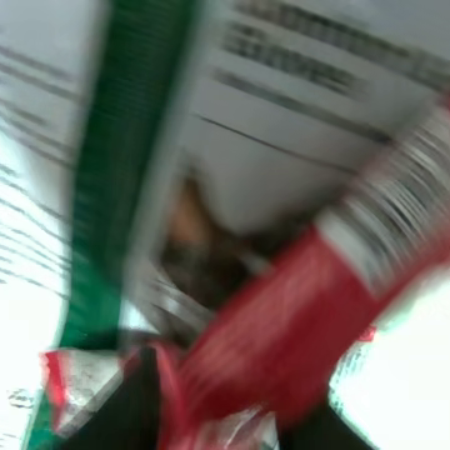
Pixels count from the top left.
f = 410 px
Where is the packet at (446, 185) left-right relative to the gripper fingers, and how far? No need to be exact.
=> 47 mm to the right.
